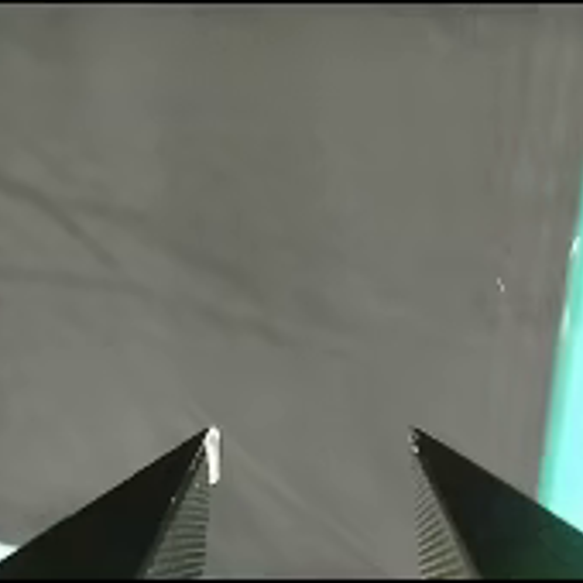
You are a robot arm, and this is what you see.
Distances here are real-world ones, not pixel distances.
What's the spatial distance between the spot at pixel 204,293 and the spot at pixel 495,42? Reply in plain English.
Straight-line distance, the spot at pixel 204,293 to the spot at pixel 495,42: 13.1 centimeters.
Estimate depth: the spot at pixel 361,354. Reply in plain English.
In camera coordinates, the spot at pixel 361,354 has a depth of 28.6 centimeters.
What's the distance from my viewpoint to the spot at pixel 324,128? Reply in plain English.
From the viewpoint of this photo, the spot at pixel 324,128 is 26.2 centimeters away.
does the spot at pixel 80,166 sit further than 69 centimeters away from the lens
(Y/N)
N
